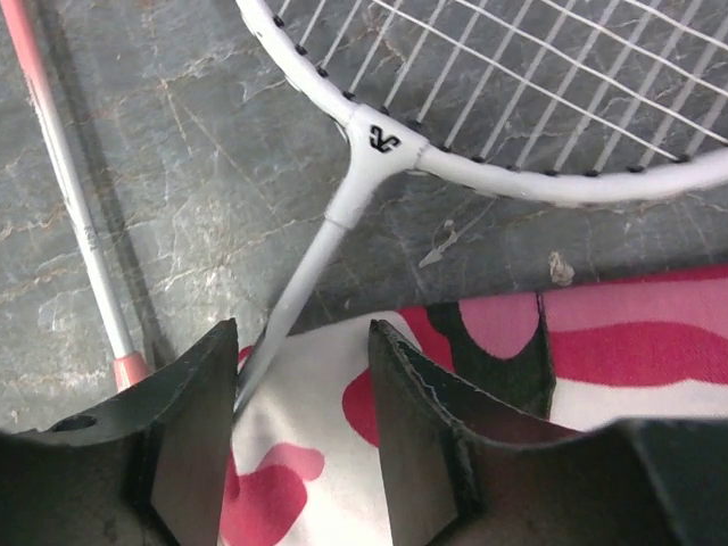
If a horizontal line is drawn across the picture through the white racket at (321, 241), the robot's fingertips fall below it.
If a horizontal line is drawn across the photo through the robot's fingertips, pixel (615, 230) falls above it.
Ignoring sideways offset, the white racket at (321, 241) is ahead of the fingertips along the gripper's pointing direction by 2.4 cm.
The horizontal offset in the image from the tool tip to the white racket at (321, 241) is 0.5 cm to the right.
